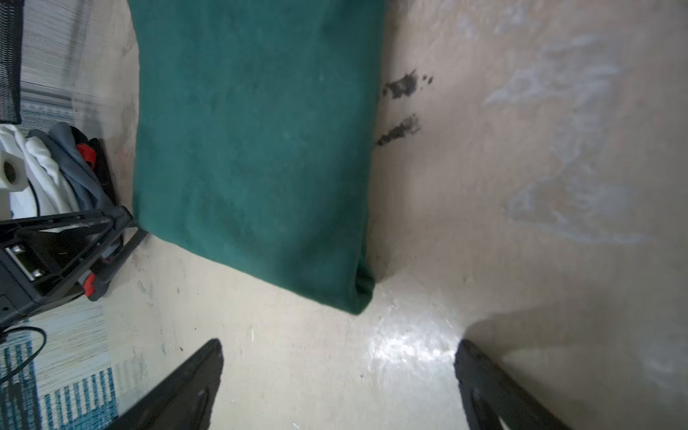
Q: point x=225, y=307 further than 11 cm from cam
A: Yes.
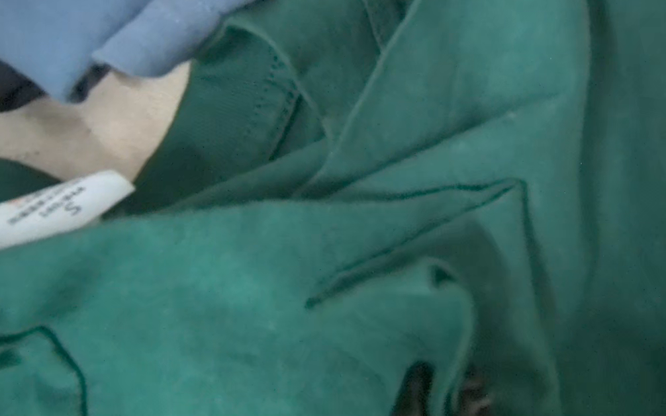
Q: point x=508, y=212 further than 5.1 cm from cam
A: Yes.
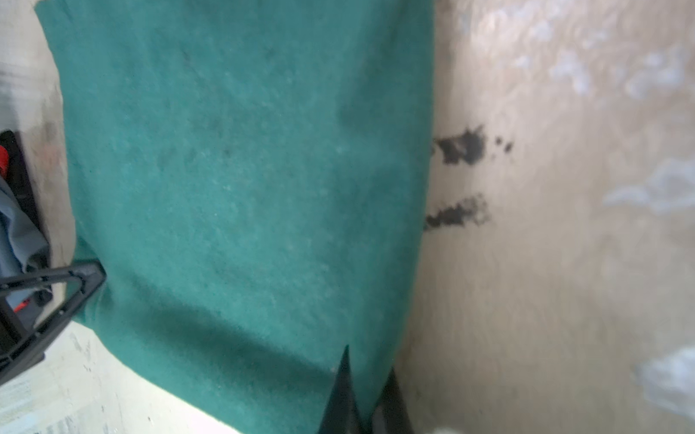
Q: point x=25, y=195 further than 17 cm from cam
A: Yes.
